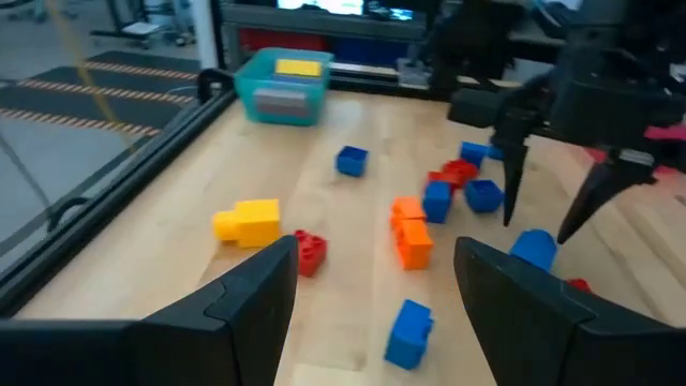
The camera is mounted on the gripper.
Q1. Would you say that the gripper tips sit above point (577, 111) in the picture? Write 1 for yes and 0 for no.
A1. 0.

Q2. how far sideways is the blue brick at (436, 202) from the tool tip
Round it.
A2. From here, 8 cm right.

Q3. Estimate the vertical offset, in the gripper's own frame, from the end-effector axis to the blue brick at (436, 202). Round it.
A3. Go 7 cm down.

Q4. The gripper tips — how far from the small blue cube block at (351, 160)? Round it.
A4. The gap is 31 cm.

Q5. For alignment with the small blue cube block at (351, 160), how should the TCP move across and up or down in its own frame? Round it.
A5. Move 1 cm left and 5 cm down.

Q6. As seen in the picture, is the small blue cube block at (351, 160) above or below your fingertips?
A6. In the picture, the small blue cube block at (351, 160) is above the fingertips.

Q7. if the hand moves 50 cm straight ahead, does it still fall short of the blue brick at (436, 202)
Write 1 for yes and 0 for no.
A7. 0

